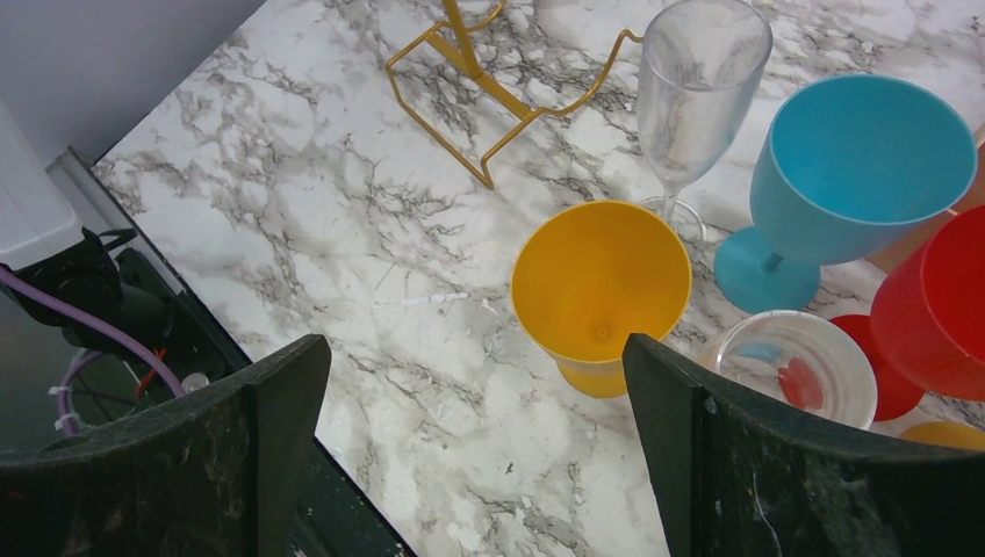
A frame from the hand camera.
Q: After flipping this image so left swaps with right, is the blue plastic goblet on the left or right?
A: left
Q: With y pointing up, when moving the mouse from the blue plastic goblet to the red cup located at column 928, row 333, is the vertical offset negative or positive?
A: negative
